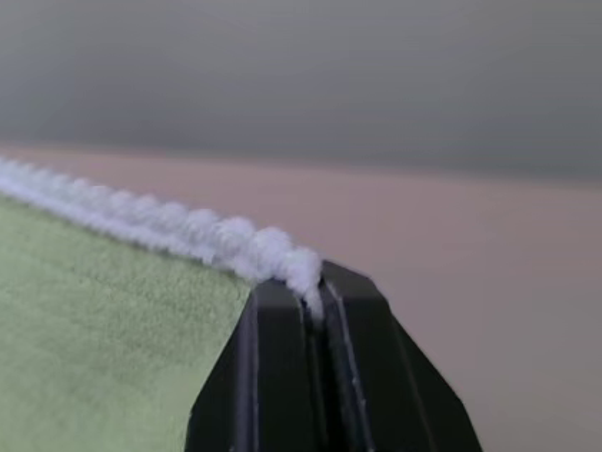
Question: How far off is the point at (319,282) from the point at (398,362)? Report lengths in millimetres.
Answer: 24 millimetres.

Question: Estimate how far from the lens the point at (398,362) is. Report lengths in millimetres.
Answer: 69 millimetres.

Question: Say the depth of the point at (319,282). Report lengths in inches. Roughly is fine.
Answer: 4 inches.

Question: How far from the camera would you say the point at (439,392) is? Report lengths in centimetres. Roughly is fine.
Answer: 7 centimetres.

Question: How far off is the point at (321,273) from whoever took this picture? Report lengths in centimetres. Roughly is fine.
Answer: 9 centimetres.

